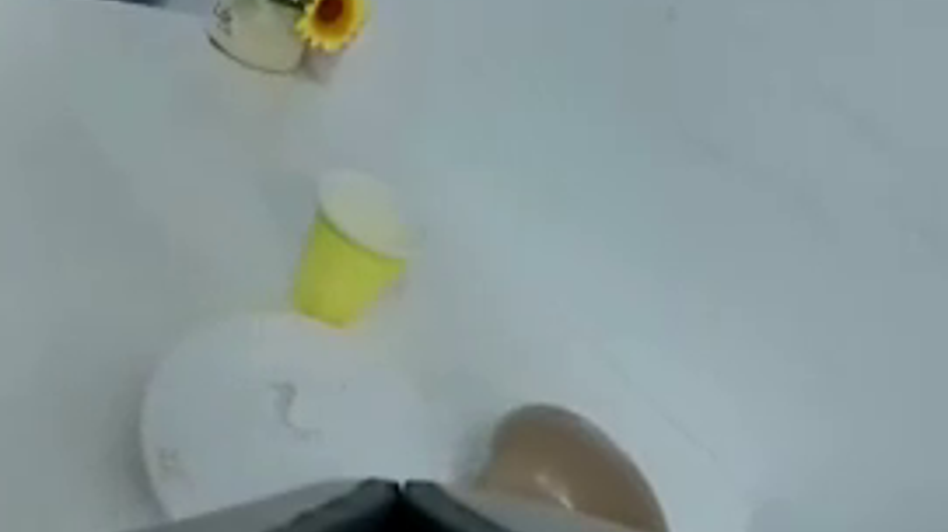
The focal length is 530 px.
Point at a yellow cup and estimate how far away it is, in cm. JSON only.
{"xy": [355, 253], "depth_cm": 28.3}
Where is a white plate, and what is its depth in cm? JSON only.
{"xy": [278, 400], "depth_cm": 25.7}
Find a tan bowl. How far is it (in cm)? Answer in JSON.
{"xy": [543, 449], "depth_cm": 28.6}
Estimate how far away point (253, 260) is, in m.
0.336
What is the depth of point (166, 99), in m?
0.437
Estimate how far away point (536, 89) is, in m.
0.479
